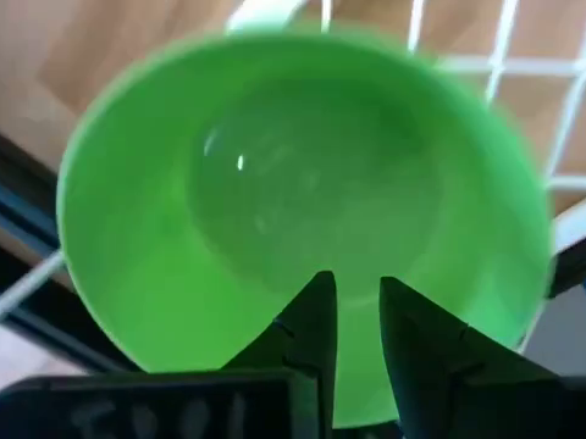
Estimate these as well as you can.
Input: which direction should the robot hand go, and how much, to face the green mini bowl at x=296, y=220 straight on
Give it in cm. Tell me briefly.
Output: I'd say 2.1 cm left and 0.7 cm up.
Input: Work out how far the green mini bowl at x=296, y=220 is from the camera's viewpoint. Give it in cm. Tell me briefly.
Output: Looks like 14.6 cm.
